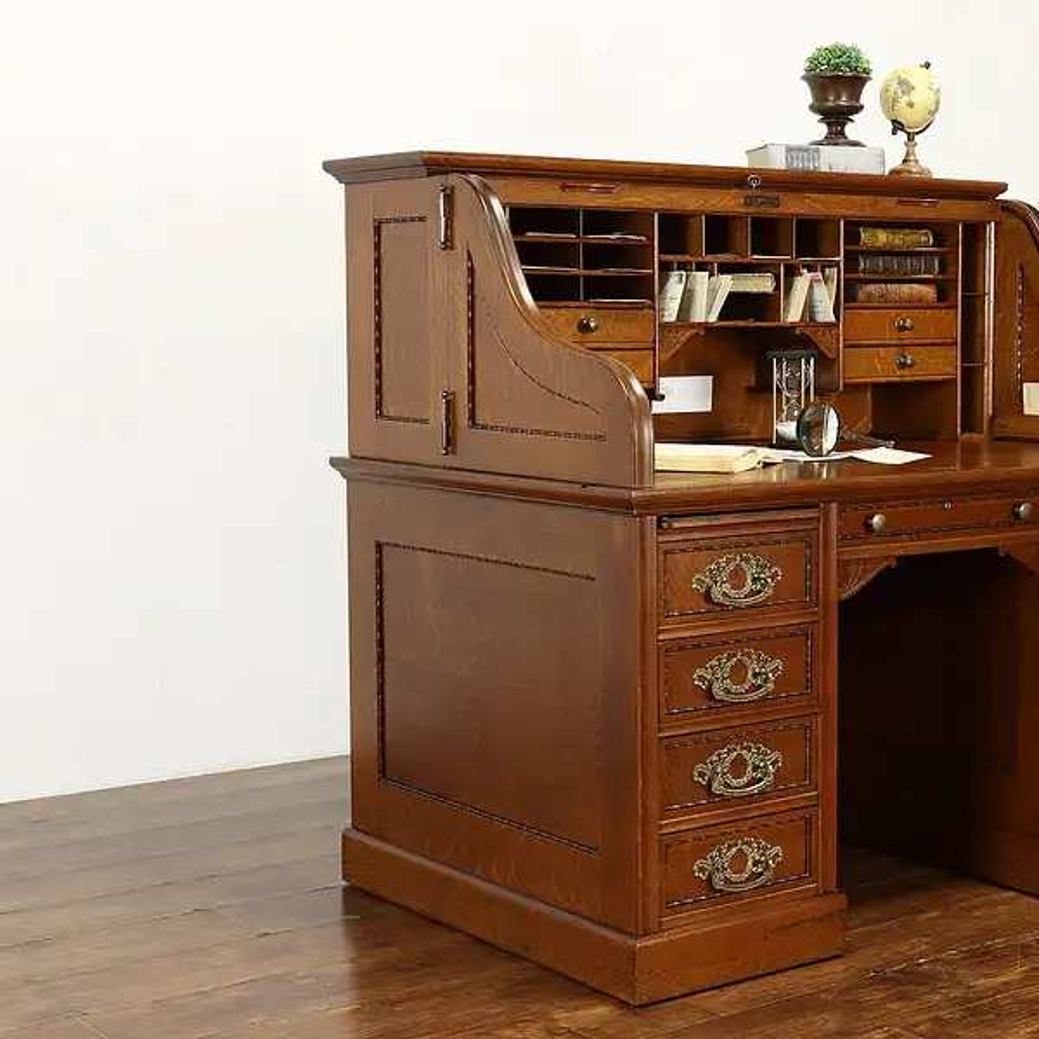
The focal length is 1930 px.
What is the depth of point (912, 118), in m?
4.016
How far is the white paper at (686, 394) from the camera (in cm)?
394.1
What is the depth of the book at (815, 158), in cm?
380.9
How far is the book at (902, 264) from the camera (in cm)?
392.4
